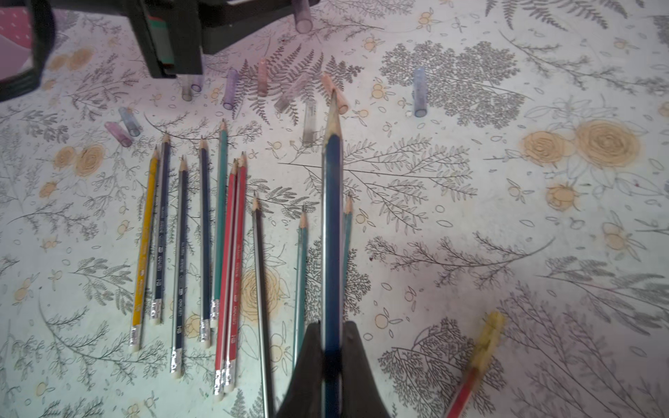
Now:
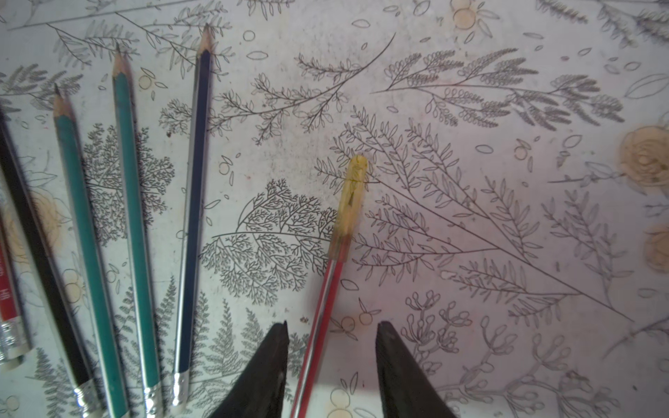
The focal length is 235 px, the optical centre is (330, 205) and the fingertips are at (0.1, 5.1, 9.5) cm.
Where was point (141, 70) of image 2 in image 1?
[359, 210]
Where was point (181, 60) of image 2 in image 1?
[388, 211]
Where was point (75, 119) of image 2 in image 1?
[308, 228]
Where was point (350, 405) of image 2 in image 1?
out of view
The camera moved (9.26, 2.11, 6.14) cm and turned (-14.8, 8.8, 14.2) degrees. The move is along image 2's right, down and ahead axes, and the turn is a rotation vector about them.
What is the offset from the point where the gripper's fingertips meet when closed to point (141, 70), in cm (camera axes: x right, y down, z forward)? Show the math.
Same point in image 1: (359, 210)
Lens distortion: small
Without the rotation = (359, 210) rotated by (14.8, -8.8, -14.2) degrees = (316, 146)
Parallax in x = 316 − 141 = 175 px
Pixels from centre = 316 − 330 = -14 px
Depth = (focal length × move right − pixels from centre × move ahead) / parallax = (235 × 9.26 − (-14) × 6.14) / 175 = (2176.1 − (-85.96)) / 175 = 2262.06 / 175 = 12.9 cm
Right of the camera ≈ -10.4 cm
Down from the camera ≈ -6.9 cm
Offset = (right, down, depth) − fingertips = (-10.4, -6.9, 12.9) − (0.1, 5.1, 9.5) = (-10.5, -12.0, 3.4) cm
Between the fingers? no
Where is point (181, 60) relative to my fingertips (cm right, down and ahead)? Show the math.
Same point in image 1: (388, 211)
Lens distortion: small
Without the rotation = (388, 211) rotated by (14.8, -8.8, -14.2) degrees = (344, 140)
Parallax in x = 344 − 181 = 163 px
Pixels from centre = 344 − 330 = 14 px
Depth = (focal length × move right − pixels from centre × move ahead) / parallax = (235 × 9.26 − 14 × 6.14) / 163 = (2176.1 − 85.96) / 163 = 2090.14 / 163 = 12.8 cm
Right of the camera ≈ -8.1 cm
Down from the camera ≈ -7.4 cm
Offset = (right, down, depth) − fingertips = (-8.1, -7.4, 12.8) − (0.1, 5.1, 9.5) = (-8.2, -12.5, 3.3) cm
Between the fingers? no
